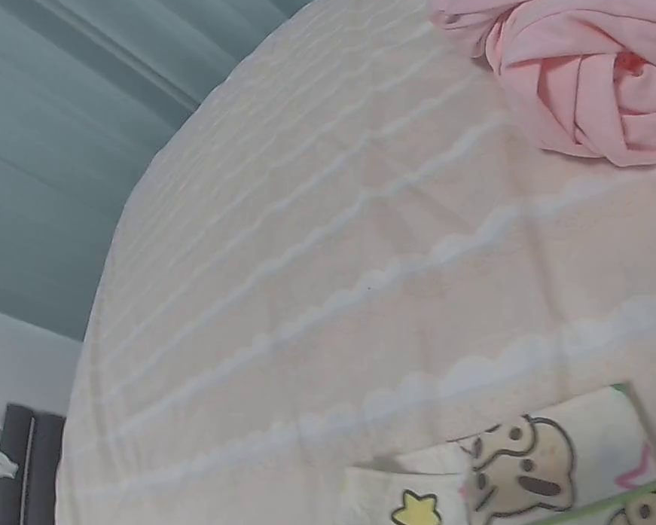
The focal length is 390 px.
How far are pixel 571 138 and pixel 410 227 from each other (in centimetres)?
11.0

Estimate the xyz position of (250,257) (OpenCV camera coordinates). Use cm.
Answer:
(-7.6, -0.6, 39.9)

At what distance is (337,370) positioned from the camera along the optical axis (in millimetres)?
232

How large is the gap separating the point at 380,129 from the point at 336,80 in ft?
0.603

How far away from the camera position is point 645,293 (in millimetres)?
124

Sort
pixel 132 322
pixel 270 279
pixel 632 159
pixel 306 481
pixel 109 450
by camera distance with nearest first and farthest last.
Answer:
pixel 632 159
pixel 306 481
pixel 270 279
pixel 109 450
pixel 132 322

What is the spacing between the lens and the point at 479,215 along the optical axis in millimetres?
210

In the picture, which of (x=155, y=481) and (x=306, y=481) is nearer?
(x=306, y=481)

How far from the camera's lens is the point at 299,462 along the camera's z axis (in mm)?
221

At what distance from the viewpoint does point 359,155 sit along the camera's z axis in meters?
0.341

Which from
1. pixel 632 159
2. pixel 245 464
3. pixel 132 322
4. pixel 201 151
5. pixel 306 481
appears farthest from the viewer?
pixel 201 151

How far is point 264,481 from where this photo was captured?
23.8 cm

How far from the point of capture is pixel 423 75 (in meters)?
0.341

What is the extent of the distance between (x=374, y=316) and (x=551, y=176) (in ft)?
0.420

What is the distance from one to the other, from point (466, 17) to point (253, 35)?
118.3cm

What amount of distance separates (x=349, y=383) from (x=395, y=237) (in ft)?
0.314

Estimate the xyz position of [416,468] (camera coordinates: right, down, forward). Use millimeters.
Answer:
(38, 95, 162)

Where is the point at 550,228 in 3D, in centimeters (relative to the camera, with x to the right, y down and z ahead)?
(10.6, -2.1, 17.4)

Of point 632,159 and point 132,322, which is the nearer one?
point 632,159

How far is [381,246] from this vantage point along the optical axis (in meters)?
0.258

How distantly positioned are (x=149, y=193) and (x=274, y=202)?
77.9 centimetres

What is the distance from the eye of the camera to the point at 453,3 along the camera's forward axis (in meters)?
0.249

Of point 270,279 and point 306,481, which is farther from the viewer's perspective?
point 270,279
